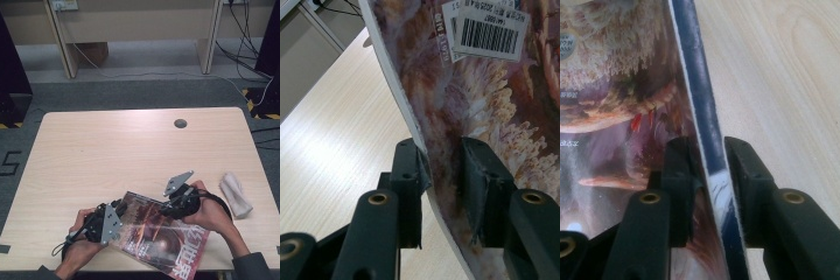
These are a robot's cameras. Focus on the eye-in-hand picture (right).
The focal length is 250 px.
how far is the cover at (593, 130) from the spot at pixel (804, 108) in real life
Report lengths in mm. 140
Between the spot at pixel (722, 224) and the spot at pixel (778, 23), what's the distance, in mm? 174
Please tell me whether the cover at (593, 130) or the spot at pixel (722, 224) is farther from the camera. cover at (593, 130)
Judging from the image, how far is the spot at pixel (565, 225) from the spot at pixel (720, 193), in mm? 101
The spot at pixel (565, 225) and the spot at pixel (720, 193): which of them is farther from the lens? spot at pixel (565, 225)
